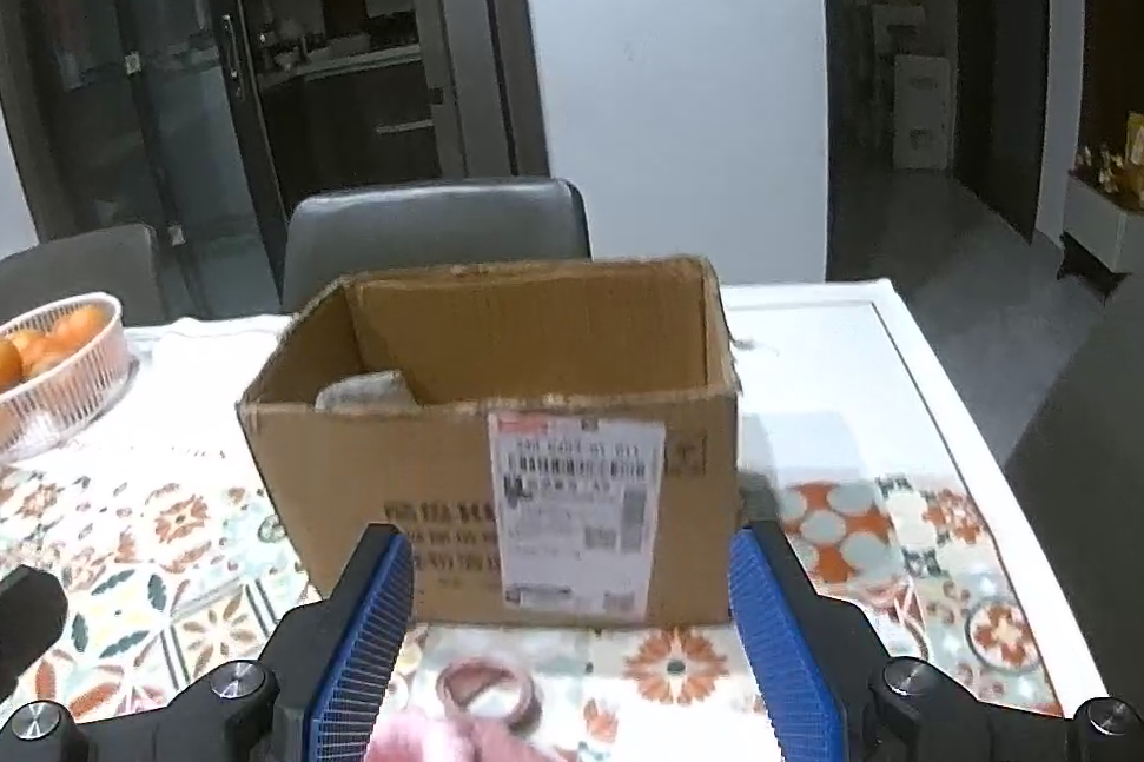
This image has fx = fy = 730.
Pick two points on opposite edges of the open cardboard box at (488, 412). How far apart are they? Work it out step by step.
Real size ≈ 20.4 cm
Opposite edges: (488, 265), (488, 623)
Apparent size = 623 - 265 = 358 px
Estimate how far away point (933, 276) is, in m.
2.254
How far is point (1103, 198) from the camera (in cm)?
174.9
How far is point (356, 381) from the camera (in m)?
0.418
